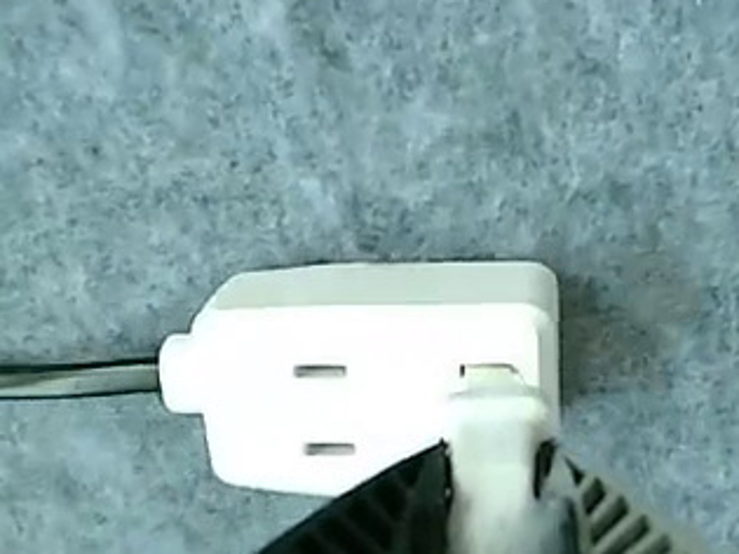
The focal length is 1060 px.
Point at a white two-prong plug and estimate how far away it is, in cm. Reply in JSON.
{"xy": [500, 534], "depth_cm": 12.2}
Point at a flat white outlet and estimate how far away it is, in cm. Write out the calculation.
Location: (355, 374)
Endpoints: (161, 383), (559, 375)
Size in pixels = √((559 − 161)² + (383 − 375)²) = 398 px
Real size ≈ 5.6 cm
Depth = focal length × real size / size in pixels = 1060 × 5.6 / 398 = 14.9 cm
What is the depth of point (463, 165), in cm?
14.9
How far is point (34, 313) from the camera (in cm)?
16.2
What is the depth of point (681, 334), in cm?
15.8
